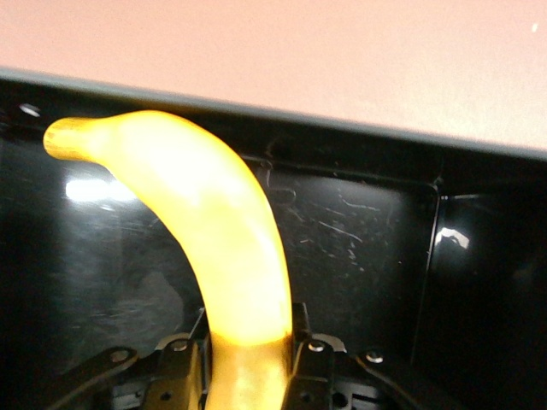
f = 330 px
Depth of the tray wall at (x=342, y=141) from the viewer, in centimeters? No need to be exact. 16 cm.
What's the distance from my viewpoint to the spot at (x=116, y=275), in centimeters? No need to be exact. 22 cm.
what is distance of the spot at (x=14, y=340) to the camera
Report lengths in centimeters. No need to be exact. 22 cm.
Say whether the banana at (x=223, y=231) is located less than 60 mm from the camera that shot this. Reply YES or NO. NO.
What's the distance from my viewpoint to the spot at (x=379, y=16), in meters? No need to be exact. 0.22 m.
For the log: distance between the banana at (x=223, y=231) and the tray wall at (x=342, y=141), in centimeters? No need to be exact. 8 cm.
